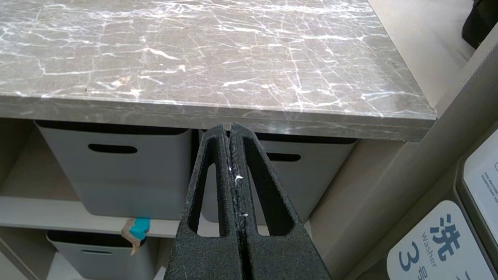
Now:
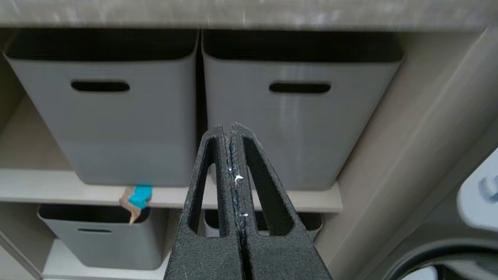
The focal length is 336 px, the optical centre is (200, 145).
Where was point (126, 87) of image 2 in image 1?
[134, 150]
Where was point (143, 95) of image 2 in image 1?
[148, 156]
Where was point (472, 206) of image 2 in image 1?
[393, 270]
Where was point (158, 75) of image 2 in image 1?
[161, 143]
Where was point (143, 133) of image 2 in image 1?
[145, 181]
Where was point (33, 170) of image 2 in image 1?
[44, 199]
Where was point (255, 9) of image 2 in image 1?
[237, 122]
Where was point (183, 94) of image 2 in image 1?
[181, 155]
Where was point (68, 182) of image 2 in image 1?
[76, 214]
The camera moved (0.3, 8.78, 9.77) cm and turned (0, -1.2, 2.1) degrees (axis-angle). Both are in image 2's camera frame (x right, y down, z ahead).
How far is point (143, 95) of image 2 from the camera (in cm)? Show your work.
Match in image 1: (148, 156)
Lens distortion: small
Without the rotation = (148, 156) rotated by (0, 1.2, -2.1) degrees = (156, 158)
Disparity in y = 158 - 95 = 63 px
Pixels from centre = 158 - 145 = 13 px
Depth = (focal length × move down - pixels from centre × move ahead) / disparity = (336 × 8.78 - 13 × 9.77) / 63 = (2950.08 - 127.01) / 63 = 2823.07 / 63 = 44.8 cm
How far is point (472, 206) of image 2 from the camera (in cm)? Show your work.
Match in image 1: (393, 270)
Lens distortion: too large to triangulate
Depth ≈ 30.5 cm
